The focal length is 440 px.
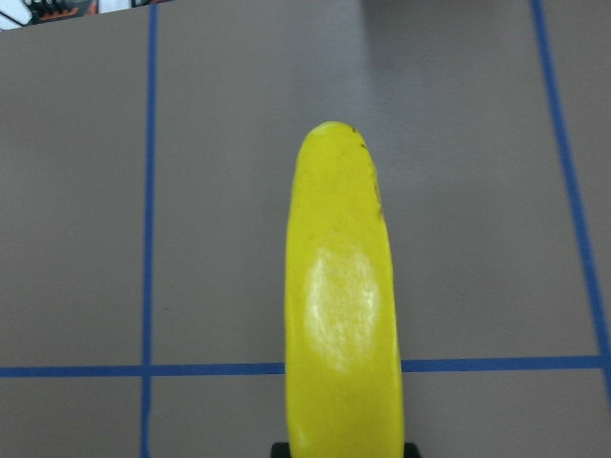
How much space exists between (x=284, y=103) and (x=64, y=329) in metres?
0.321

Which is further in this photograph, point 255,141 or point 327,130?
point 255,141

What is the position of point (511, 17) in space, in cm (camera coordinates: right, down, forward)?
(19.1, -19.6, 40.9)

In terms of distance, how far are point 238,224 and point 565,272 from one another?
0.955 ft

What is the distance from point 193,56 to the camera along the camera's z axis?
0.472m

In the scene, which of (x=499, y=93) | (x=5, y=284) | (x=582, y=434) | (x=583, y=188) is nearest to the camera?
(x=582, y=434)

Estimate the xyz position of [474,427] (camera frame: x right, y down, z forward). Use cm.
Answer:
(13.7, 16.3, 35.8)

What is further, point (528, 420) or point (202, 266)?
point (202, 266)

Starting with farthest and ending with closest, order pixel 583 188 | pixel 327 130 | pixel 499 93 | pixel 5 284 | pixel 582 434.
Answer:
1. pixel 5 284
2. pixel 499 93
3. pixel 583 188
4. pixel 582 434
5. pixel 327 130

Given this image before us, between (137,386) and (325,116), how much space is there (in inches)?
12.50

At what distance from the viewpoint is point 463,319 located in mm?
374

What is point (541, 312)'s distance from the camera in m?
0.362

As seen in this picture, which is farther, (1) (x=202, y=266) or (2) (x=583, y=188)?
(1) (x=202, y=266)

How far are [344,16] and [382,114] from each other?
11.4 centimetres

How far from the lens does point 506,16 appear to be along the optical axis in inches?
16.16

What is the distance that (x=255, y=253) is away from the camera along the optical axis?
42.1 centimetres

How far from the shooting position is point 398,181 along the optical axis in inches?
15.92

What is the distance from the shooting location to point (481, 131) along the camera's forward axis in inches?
15.63

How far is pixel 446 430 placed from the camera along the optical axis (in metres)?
0.362

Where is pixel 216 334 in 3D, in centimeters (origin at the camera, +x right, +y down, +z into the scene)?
(-8.4, 10.1, 41.5)

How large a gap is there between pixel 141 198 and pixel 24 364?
0.209m

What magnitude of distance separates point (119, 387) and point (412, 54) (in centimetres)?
42.8

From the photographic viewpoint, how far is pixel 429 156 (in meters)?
0.403
